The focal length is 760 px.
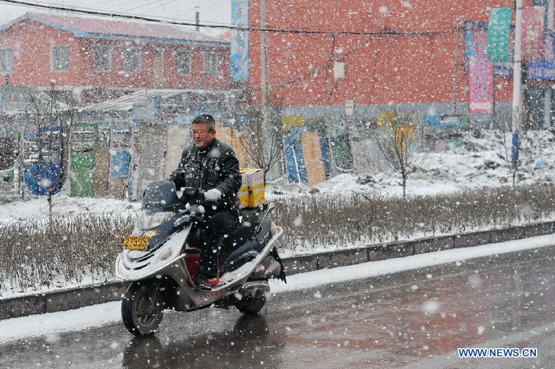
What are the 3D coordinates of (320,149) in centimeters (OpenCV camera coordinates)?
(146, -118, 2538)

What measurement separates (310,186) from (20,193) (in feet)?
29.9

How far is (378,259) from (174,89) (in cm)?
3651

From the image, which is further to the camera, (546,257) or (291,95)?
(291,95)

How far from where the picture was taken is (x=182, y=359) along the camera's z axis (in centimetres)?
638

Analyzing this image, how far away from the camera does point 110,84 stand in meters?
45.6

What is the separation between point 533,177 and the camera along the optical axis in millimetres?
26453

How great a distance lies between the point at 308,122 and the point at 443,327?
70.2ft

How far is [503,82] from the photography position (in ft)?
126

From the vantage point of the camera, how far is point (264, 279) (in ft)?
26.9

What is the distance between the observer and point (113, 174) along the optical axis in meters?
20.0

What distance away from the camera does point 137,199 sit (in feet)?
64.1

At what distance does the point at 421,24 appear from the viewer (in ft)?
130

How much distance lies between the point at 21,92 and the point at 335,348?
34.7 meters

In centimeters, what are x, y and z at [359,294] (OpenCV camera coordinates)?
(101, 135, 926)

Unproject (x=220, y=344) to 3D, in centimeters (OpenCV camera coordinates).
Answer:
(-52, 146, 691)

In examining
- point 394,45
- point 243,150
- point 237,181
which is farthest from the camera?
point 394,45

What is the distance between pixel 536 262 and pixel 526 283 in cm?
201

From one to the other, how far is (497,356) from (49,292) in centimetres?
467

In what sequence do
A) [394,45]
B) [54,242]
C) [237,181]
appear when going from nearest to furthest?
[237,181], [54,242], [394,45]

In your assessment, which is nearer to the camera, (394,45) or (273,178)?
(273,178)

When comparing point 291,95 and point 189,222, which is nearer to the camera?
point 189,222

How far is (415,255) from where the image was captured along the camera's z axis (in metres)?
12.4
